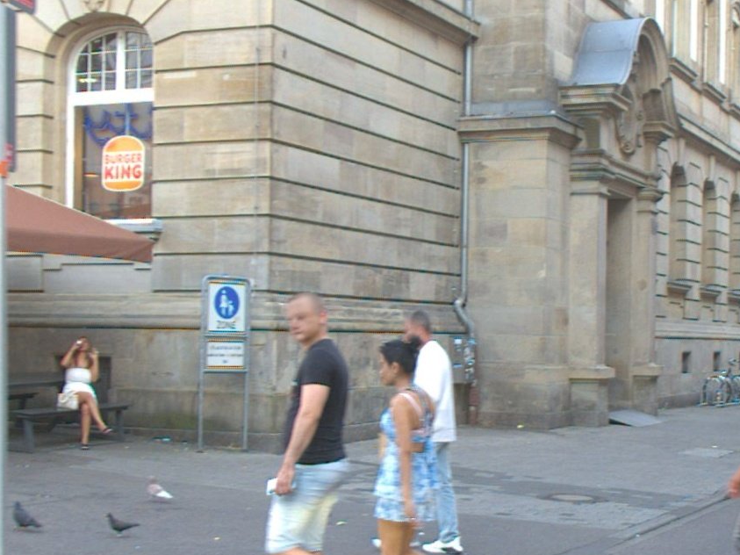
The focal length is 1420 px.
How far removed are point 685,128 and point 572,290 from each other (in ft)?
35.5

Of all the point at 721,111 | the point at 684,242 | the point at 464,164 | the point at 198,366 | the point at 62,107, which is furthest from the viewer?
the point at 721,111

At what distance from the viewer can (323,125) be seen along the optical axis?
64.1 feet

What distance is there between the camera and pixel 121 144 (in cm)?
2019

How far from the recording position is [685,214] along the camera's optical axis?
34.8 m

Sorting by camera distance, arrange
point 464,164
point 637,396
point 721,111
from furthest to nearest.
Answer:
1. point 721,111
2. point 637,396
3. point 464,164

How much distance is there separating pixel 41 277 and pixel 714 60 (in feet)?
76.3

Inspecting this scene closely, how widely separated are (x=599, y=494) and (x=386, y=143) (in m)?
7.90

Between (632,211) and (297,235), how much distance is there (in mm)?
10305

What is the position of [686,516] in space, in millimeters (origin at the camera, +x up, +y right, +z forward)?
(-2274, 3155, 13926)

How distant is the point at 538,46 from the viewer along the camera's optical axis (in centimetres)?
2368

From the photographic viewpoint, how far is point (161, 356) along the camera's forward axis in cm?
1868

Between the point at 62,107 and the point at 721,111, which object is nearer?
the point at 62,107

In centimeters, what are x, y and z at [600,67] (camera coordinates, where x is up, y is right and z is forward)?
(351, 403, 2476)

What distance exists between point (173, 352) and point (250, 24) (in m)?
4.16

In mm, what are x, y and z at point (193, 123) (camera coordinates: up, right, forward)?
(1921, -2303, 18883)

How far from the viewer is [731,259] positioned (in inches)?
1605

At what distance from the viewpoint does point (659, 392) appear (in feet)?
90.3

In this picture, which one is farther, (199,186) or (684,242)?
(684,242)

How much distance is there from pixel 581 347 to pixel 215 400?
828 centimetres

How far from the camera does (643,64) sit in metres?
26.7

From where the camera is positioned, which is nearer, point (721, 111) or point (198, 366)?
point (198, 366)

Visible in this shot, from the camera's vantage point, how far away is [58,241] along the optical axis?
52.9ft
